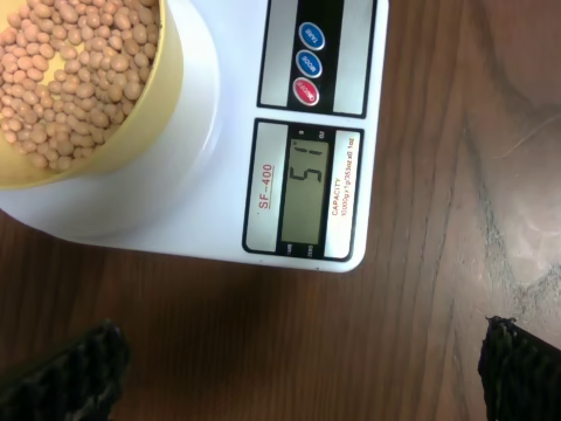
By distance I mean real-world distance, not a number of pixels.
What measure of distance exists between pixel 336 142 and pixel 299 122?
2.1cm

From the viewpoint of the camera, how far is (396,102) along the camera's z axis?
205 millimetres

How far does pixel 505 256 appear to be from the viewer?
0.625 feet

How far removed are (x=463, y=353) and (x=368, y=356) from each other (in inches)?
1.94

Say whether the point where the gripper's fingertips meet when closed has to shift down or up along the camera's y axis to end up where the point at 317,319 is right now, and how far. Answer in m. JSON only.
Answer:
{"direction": "down", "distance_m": 0.025}

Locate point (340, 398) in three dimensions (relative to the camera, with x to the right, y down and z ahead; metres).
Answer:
(0.032, 0.101, 0.201)

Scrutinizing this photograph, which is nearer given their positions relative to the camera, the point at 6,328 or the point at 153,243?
the point at 153,243

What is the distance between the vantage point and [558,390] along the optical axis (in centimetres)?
6.8

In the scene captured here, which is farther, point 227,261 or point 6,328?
point 6,328

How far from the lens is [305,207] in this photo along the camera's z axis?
19.4 cm

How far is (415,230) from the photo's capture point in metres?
0.20

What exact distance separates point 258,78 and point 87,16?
3.36 inches

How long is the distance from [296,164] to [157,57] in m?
0.08

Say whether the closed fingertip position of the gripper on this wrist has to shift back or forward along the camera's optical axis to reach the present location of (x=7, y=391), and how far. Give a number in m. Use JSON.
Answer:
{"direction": "back", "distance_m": 0.030}

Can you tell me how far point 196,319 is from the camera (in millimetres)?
217

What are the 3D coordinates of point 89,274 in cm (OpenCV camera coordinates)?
(-11.2, 3.8, 23.1)

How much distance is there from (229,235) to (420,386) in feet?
0.42

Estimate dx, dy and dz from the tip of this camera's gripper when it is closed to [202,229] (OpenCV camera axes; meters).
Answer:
(-0.045, -0.024, 0.103)

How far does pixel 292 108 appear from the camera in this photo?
0.20 m

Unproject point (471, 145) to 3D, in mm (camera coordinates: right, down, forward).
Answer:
(103, -35, 197)

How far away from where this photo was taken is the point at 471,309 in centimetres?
19.2

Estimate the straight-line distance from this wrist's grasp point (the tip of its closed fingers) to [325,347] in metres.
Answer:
0.12

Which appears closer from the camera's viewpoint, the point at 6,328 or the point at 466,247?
the point at 466,247

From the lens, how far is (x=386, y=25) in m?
0.20

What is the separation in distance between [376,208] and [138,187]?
122 millimetres
